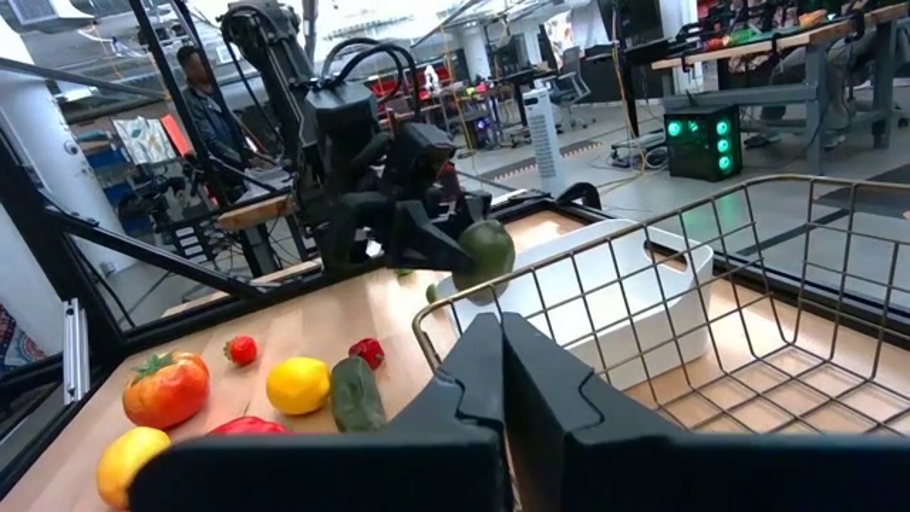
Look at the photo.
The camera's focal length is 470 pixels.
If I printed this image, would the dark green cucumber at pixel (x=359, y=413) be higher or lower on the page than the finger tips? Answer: Lower.
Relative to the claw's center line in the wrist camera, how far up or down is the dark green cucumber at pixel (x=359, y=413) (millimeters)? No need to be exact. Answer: 181mm down.
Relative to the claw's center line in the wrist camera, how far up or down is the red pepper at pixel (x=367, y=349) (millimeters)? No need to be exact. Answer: 198mm down.
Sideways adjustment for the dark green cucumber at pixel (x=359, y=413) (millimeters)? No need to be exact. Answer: 84mm to the left.
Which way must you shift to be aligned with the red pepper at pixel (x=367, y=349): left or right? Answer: Left.
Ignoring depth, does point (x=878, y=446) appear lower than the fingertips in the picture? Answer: Yes.
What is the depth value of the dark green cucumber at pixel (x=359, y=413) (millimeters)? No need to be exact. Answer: 353mm.
